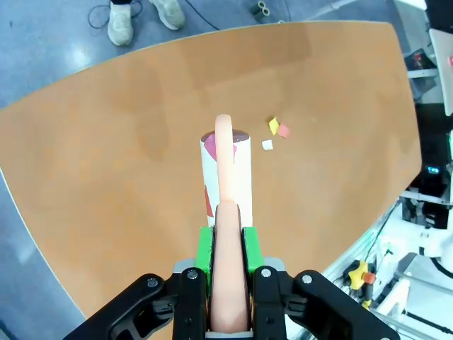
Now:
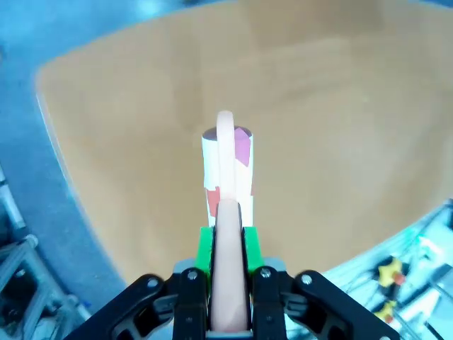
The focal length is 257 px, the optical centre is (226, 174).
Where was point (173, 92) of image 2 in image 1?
[131, 136]
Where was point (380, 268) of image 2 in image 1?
[349, 273]
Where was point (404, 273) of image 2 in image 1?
[373, 272]
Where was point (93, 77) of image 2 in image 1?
[46, 126]
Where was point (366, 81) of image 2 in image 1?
[309, 102]
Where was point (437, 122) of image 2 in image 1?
[376, 128]
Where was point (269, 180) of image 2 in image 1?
hidden
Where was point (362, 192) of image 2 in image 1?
[320, 206]
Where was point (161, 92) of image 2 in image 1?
[118, 137]
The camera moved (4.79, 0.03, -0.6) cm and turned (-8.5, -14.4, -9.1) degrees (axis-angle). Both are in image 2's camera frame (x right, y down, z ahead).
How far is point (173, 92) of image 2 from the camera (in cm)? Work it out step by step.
Same point in image 1: (131, 136)
Lens distortion: too large to triangulate
Estimated depth ~ 38.3 cm
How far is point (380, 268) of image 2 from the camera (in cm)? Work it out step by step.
Same point in image 1: (349, 273)
Lens distortion: too large to triangulate
Estimated depth ~ 70.8 cm
